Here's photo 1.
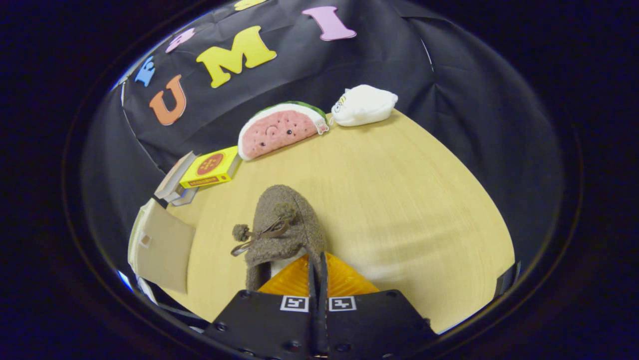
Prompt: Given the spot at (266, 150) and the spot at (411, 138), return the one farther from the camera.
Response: spot at (266, 150)

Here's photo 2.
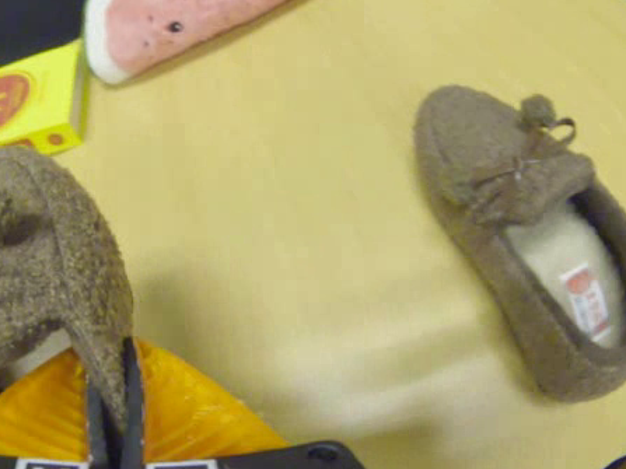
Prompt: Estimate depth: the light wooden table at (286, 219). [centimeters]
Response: 32.2

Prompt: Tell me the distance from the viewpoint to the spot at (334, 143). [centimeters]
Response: 35.0

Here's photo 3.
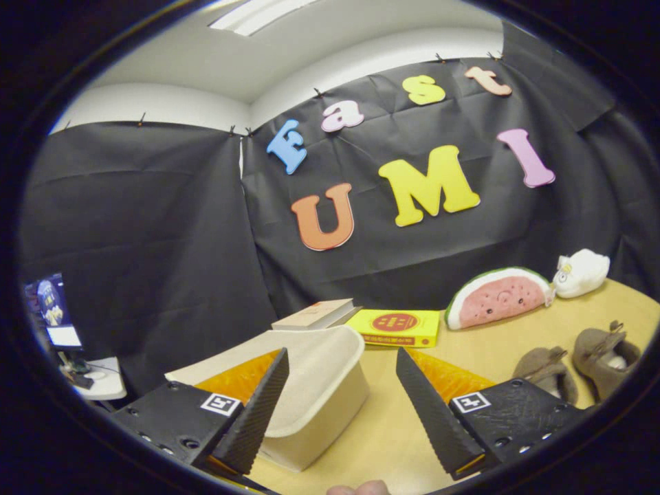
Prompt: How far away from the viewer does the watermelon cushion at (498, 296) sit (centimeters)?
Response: 42.4

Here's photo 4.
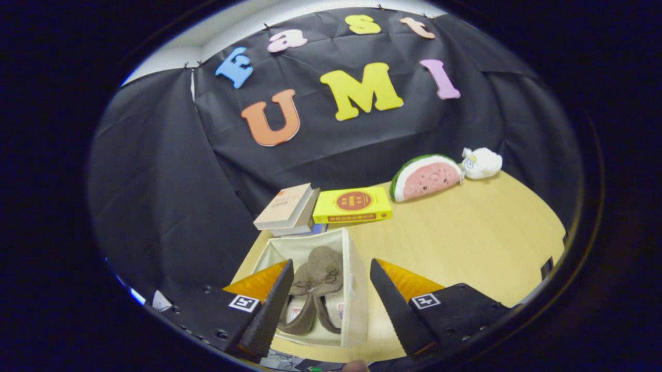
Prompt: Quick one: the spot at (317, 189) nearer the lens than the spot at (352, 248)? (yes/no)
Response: no

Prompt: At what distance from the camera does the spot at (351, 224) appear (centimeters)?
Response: 57.6

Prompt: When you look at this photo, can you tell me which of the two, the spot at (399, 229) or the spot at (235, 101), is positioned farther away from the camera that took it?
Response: spot at (235, 101)

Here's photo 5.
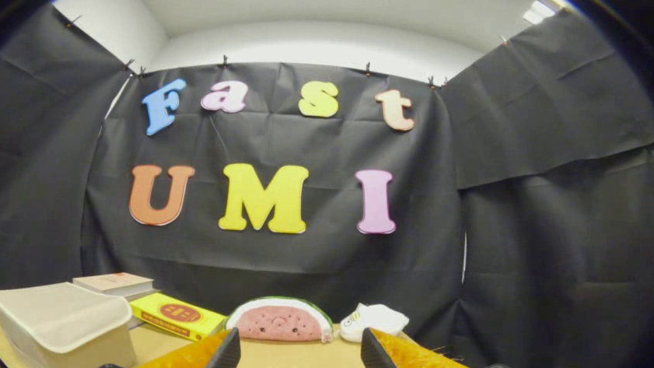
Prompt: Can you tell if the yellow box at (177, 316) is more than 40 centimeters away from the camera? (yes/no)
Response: yes

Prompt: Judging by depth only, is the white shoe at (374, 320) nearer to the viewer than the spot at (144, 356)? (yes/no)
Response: no

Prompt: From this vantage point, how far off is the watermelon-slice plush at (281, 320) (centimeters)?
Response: 56.8

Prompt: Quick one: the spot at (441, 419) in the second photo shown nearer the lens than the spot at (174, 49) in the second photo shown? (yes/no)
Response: yes

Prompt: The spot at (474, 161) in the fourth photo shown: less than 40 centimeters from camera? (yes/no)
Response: no

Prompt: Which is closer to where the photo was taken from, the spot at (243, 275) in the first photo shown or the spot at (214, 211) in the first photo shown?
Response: spot at (243, 275) in the first photo shown

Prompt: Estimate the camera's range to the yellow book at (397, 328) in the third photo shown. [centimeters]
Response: 50.5

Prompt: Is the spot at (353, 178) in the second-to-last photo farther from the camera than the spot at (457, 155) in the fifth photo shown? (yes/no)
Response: no

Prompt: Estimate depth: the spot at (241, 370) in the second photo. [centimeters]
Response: 26.7

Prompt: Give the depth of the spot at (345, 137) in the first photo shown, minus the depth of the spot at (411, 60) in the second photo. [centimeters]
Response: 7.2

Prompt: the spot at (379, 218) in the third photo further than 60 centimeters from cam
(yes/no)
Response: yes

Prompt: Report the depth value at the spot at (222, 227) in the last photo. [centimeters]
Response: 93.9

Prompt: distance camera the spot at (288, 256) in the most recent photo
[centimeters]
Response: 93.4

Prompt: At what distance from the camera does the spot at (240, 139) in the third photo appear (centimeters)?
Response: 133.3

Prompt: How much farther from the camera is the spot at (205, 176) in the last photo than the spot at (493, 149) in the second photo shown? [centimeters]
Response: 76.4

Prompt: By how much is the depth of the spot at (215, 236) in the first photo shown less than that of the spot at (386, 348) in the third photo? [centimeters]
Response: 20.9

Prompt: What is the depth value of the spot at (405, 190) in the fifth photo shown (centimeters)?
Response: 106.2

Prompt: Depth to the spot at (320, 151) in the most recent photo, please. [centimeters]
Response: 110.0

